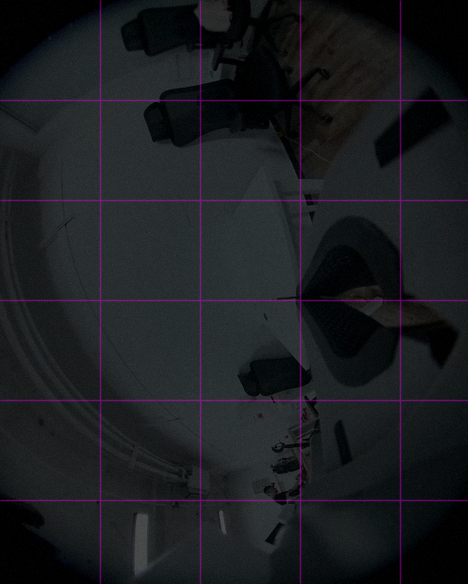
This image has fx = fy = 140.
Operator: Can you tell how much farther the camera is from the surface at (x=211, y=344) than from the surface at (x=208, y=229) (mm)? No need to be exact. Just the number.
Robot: 231
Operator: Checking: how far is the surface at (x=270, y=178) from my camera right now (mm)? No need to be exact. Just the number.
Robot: 392
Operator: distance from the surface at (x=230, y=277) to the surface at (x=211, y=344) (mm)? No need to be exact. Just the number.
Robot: 624
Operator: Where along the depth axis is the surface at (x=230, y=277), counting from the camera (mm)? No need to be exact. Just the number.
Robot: 1068
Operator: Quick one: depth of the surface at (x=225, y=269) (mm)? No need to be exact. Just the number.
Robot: 1049
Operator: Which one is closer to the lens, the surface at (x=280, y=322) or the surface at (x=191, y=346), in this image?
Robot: surface at (x=280, y=322)
